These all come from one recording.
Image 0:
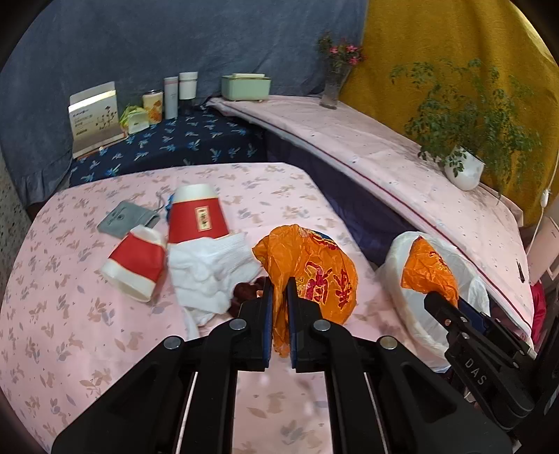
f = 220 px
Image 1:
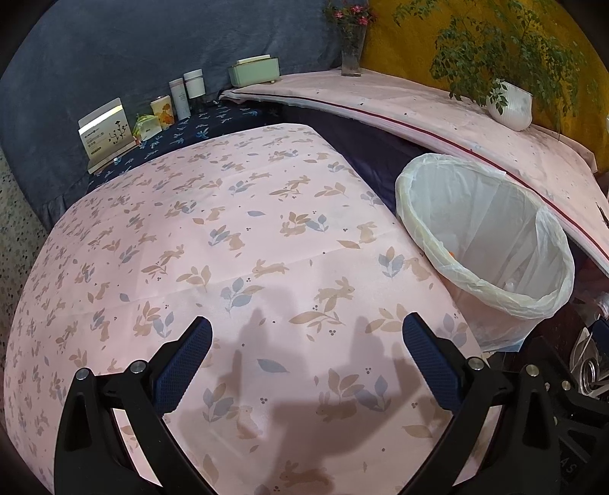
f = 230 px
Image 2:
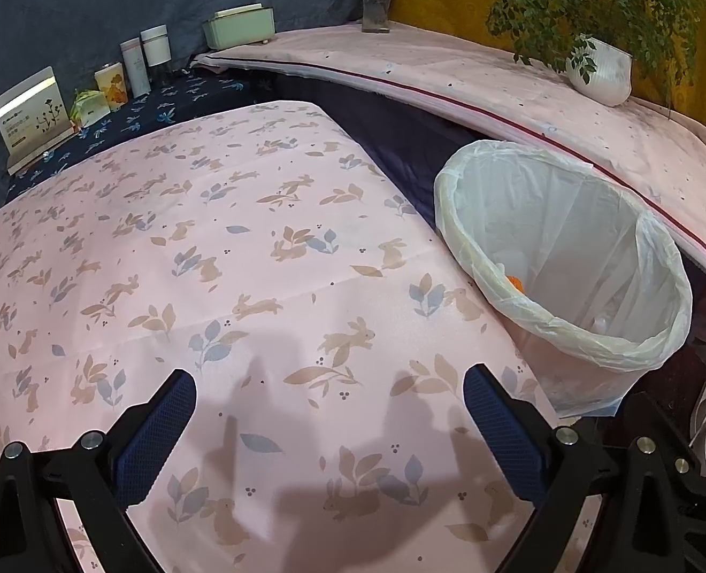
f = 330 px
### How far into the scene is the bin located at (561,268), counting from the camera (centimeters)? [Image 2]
35.0 cm

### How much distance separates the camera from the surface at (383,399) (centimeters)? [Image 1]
11.4 cm

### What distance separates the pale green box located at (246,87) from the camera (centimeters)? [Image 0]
74.2 cm

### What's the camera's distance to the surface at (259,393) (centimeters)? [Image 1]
12.2 cm

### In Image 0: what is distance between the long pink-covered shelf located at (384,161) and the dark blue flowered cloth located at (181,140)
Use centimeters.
62.2 cm

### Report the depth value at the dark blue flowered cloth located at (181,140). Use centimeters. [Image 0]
59.7 cm

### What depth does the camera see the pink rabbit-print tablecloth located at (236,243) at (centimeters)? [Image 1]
21.2 cm

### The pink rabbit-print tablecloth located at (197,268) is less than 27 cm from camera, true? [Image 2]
yep

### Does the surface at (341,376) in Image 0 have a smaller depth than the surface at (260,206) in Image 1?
yep

